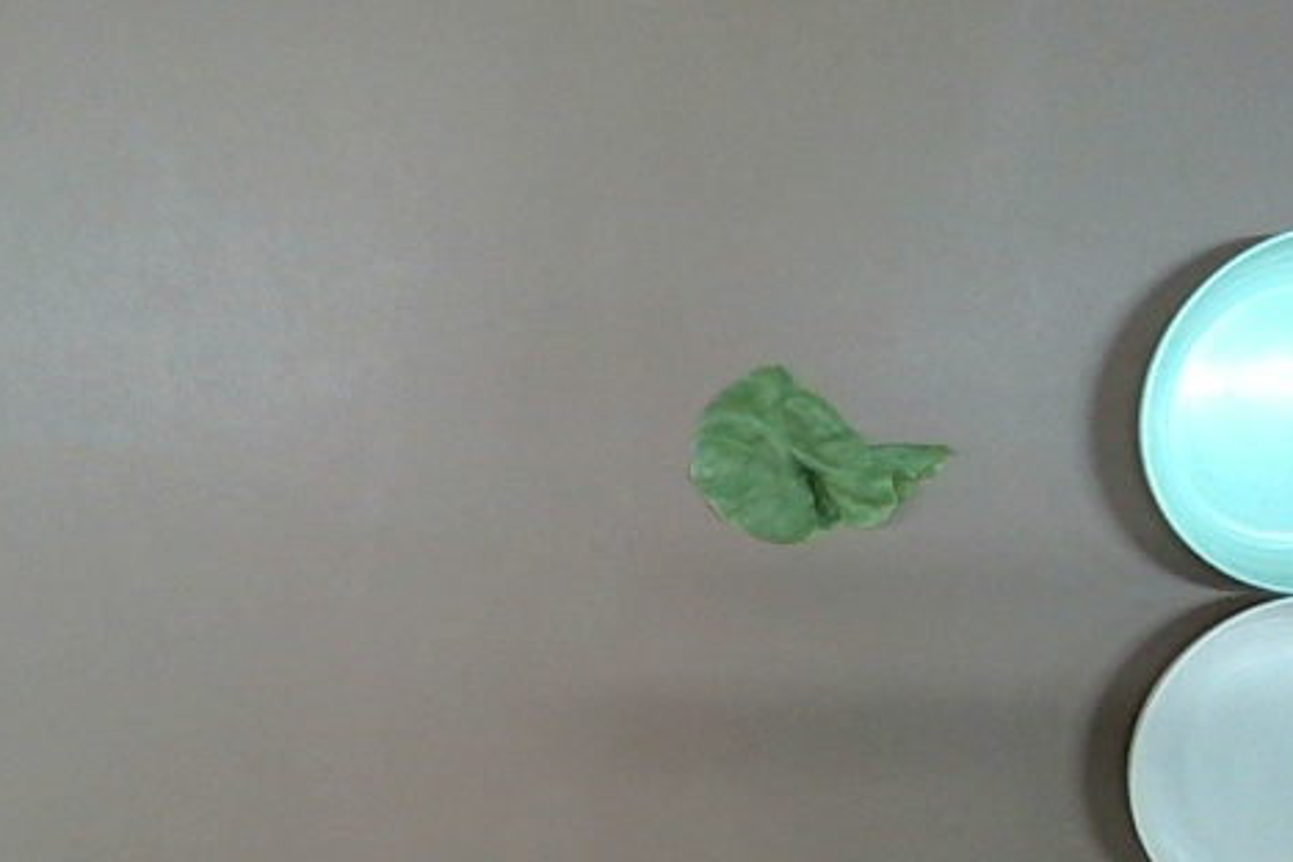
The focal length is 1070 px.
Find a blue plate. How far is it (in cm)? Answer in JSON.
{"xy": [1252, 401], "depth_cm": 59.0}
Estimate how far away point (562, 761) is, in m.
0.63
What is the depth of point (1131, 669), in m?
0.62
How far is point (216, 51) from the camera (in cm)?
58.2
